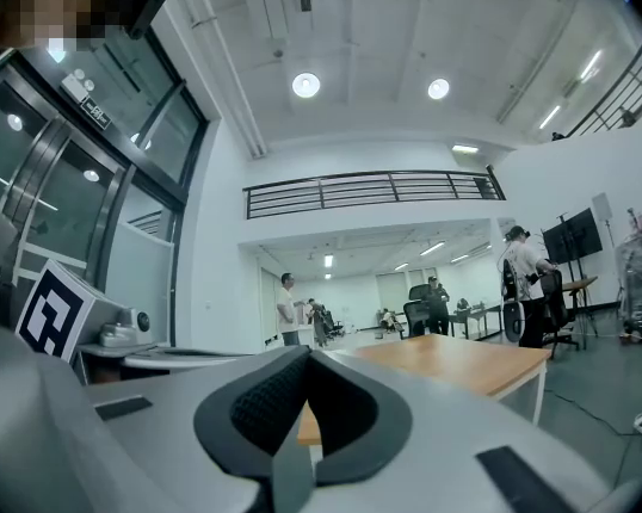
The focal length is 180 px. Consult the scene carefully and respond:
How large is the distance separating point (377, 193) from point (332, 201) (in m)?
0.908

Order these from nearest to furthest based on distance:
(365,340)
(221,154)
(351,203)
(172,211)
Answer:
(172,211), (221,154), (351,203), (365,340)

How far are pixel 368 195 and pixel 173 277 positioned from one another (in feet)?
11.053

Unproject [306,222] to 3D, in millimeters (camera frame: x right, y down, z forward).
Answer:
(-250, -573, 2992)

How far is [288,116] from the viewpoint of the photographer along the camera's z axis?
3.586 metres

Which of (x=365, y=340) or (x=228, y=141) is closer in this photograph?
(x=228, y=141)

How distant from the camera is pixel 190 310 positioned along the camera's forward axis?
1.608 meters

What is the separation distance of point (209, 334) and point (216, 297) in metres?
0.498

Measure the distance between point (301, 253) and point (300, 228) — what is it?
1592mm

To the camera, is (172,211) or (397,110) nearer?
(172,211)

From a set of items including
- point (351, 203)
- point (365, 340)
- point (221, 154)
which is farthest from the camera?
point (365, 340)

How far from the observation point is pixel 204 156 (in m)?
2.163

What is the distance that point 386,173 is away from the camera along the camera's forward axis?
3403 mm

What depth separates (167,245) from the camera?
1.722 m

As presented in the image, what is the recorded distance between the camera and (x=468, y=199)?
307.0 cm

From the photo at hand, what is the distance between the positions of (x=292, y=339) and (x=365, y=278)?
4054 mm

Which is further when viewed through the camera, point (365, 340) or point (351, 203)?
point (365, 340)

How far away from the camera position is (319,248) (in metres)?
4.330

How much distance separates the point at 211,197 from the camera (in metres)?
2.215

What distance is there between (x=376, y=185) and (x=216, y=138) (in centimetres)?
297.9

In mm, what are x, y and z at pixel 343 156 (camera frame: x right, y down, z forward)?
(490, -2169, 3640)

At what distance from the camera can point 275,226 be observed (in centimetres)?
299.4

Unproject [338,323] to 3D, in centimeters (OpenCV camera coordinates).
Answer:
(57.6, 221.4, 569.7)
